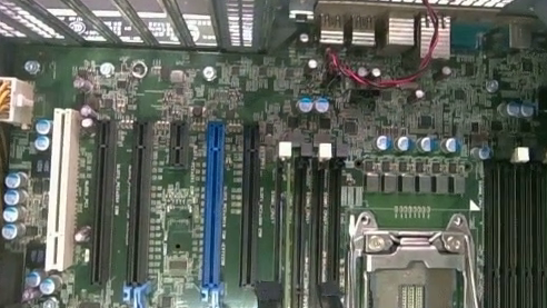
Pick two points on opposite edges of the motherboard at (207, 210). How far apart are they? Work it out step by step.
Real span ~ 27.0 cm
Edge pixels: (10, 220), (486, 196)
Apparent span = sqrt((486 - 10)**2 + (220 - 196)**2) = 477 px
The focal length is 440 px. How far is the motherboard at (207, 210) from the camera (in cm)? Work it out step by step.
Depth = focal length * real span / apparent span = 440 * 27.0 / 477 = 24.9 cm
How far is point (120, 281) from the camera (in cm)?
24.3
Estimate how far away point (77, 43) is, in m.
0.246
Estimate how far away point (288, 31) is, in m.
0.254
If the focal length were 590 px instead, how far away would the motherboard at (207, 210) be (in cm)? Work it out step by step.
Depth = focal length * real span / apparent span = 590 * 27.0 / 477 = 33.4 cm
